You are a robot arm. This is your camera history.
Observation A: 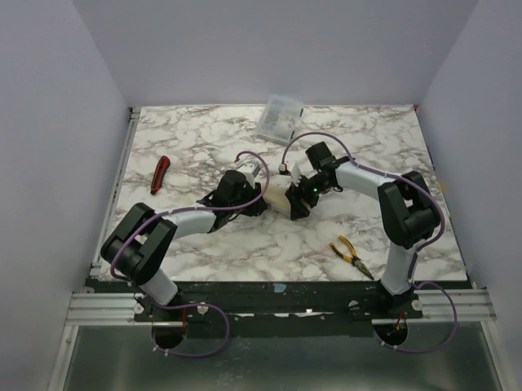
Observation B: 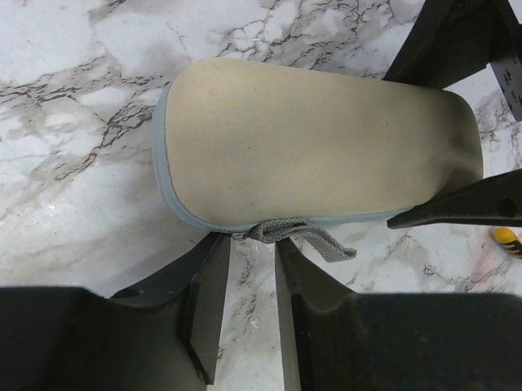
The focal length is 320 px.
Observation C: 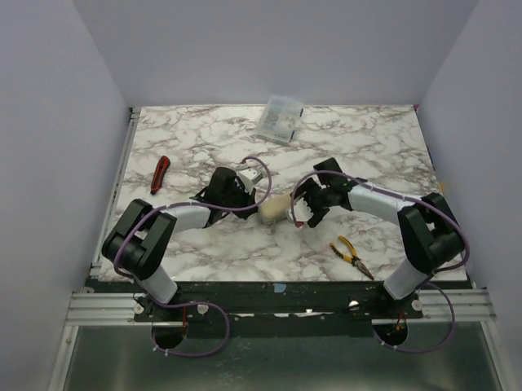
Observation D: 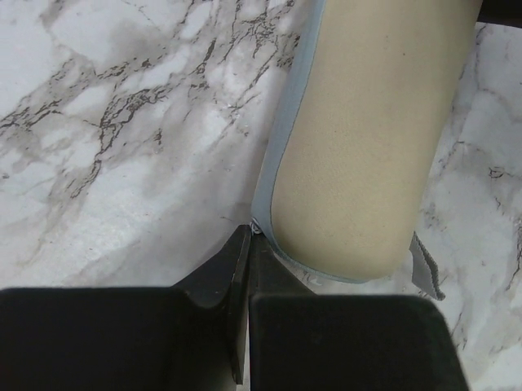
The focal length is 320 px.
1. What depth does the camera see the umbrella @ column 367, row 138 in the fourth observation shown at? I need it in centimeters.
13 cm
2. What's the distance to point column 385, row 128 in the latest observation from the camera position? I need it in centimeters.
13 cm
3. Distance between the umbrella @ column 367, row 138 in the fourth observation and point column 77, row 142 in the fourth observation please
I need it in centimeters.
13 cm
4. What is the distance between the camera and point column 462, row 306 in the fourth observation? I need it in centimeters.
21 cm
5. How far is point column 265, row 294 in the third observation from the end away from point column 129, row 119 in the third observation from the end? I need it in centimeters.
12 cm
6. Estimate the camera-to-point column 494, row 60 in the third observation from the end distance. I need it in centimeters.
17 cm
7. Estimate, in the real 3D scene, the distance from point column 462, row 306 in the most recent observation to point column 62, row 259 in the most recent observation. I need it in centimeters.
23 cm
